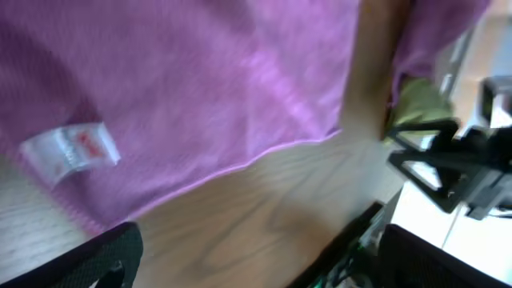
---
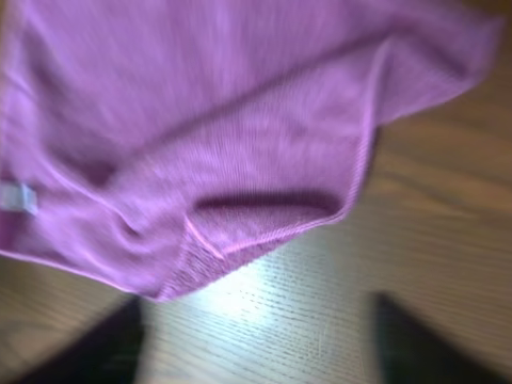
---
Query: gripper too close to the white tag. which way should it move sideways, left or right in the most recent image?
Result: Right.
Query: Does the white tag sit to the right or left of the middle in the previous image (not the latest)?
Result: Left.
